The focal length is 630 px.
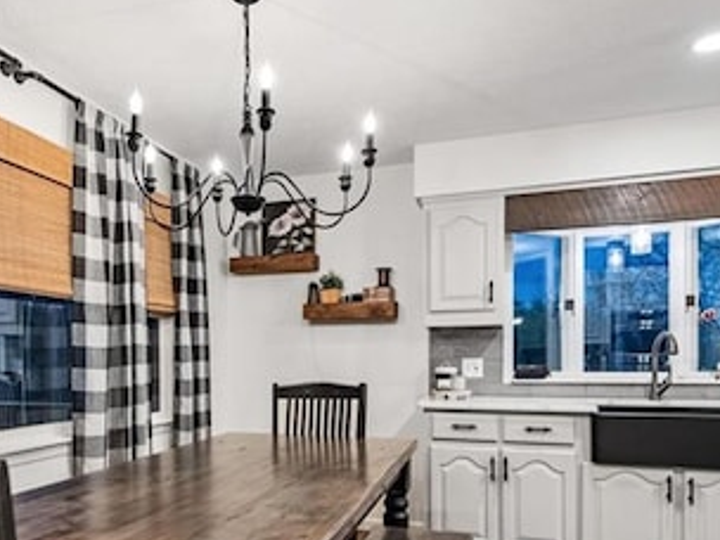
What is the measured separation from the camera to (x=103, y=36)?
2525 mm

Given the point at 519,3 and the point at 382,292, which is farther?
the point at 382,292

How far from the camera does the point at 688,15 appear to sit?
2668 mm

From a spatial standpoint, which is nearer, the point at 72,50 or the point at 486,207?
the point at 72,50

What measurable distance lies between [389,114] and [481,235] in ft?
2.95

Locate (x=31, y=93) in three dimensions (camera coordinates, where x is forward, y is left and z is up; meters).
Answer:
(2.77, 1.47, 0.77)

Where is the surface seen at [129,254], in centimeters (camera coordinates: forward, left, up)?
(321, 122, 7)

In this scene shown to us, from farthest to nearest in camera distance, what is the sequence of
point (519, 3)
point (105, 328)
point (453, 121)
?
point (453, 121)
point (105, 328)
point (519, 3)

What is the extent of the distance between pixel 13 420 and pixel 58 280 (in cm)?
67

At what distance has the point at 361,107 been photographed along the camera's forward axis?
3.34 metres

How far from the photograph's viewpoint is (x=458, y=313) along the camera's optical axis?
12.4 ft

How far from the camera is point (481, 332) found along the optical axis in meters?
4.00

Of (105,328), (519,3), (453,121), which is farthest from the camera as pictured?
(453,121)

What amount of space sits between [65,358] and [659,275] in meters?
3.34

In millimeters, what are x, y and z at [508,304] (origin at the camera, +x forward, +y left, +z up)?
(3937, -866, -239)

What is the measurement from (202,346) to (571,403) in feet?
7.30

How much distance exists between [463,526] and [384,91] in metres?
2.28

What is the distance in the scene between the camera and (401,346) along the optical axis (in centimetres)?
411

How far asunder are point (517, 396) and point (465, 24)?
2170 mm

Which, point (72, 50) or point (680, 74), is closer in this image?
point (72, 50)

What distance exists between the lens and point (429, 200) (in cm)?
392

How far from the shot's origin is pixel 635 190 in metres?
3.69

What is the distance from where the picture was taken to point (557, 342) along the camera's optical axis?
13.0ft
